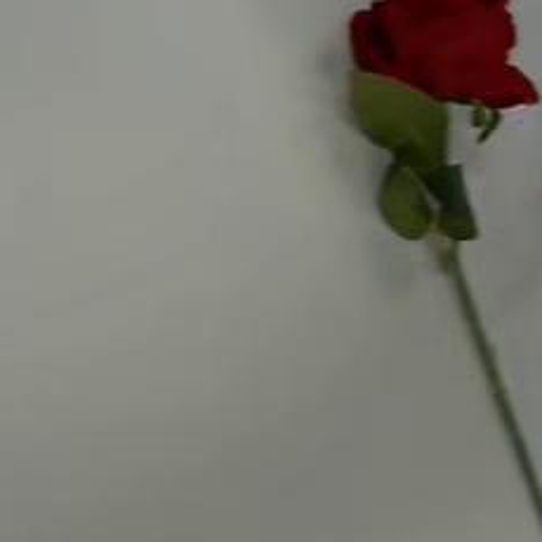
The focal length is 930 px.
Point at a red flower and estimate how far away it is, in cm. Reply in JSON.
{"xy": [451, 34], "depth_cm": 43.7}
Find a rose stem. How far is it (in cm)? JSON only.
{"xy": [451, 260], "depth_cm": 50.1}
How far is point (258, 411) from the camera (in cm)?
41.3
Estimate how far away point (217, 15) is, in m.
0.427
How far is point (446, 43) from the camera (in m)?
0.440
